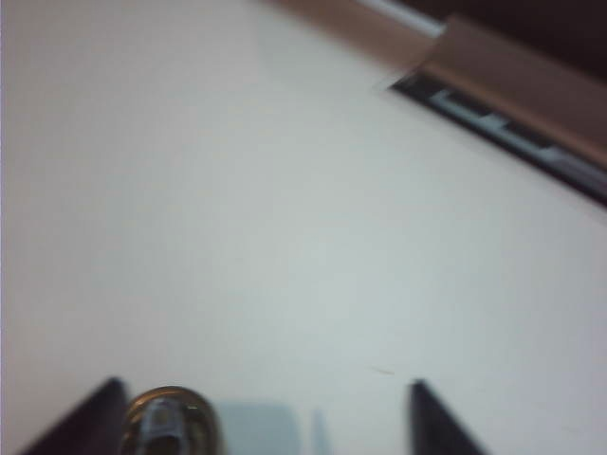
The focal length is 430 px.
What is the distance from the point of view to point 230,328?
30.1 centimetres

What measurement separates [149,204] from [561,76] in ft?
1.414

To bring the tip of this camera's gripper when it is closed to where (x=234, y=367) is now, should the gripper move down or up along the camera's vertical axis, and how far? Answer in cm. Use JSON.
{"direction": "down", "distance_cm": 5.6}

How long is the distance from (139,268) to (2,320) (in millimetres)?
92

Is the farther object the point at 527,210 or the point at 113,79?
the point at 113,79

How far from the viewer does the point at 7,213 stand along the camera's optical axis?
34.0 cm

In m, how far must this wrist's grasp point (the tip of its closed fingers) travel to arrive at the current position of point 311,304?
0.223

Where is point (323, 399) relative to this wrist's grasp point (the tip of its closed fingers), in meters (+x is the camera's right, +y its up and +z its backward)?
(0.019, -0.075, -0.183)

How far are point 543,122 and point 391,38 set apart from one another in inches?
8.27

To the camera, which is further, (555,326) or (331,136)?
(331,136)

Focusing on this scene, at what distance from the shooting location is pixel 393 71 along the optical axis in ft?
1.650

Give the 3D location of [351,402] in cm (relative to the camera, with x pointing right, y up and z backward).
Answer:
(2.7, -11.4, -27.9)

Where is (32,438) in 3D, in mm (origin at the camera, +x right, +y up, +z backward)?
(-161, -124, -250)

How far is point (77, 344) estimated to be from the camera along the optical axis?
0.935ft

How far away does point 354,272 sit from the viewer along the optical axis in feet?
1.104

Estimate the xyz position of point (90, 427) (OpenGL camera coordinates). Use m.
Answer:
(-0.041, -0.038, -0.082)

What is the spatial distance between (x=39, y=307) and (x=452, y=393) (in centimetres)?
28.6

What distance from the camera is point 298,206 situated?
37.1 centimetres

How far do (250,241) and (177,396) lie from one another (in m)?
0.158

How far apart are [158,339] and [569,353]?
29.1cm

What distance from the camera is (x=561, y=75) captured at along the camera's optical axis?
1.485 feet

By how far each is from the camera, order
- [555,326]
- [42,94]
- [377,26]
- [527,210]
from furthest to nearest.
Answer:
[377,26] > [42,94] > [527,210] > [555,326]

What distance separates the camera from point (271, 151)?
0.408 meters

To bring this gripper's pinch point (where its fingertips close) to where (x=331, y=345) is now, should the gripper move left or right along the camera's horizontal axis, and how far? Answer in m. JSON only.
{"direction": "right", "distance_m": 0.025}

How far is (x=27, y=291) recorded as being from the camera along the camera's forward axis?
0.996ft

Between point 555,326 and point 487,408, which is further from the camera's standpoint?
point 555,326

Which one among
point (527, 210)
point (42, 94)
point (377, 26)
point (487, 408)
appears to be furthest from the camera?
point (377, 26)
